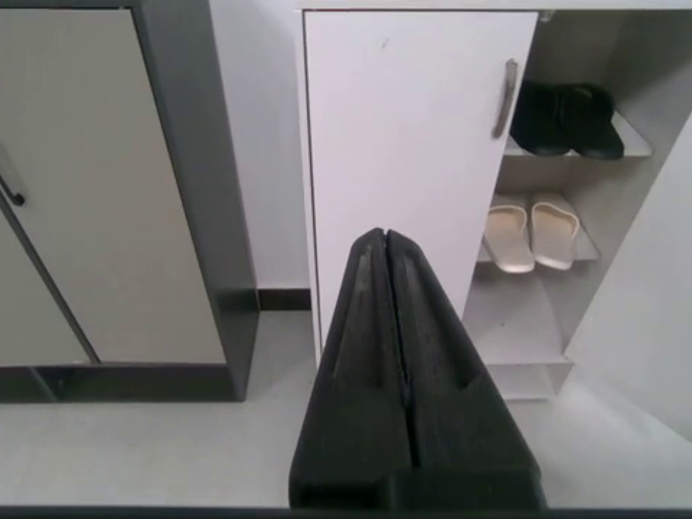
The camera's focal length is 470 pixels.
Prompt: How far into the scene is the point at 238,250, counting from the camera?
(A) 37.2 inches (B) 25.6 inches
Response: A

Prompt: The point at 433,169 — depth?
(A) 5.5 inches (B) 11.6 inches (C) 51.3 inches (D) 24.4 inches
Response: D

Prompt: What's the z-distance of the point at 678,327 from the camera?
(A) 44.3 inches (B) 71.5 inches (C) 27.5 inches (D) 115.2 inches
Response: C

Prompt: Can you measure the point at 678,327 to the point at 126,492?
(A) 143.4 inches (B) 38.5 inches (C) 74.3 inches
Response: B

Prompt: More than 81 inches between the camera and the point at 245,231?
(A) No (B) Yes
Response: A

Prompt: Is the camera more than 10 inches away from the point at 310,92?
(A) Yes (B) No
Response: A

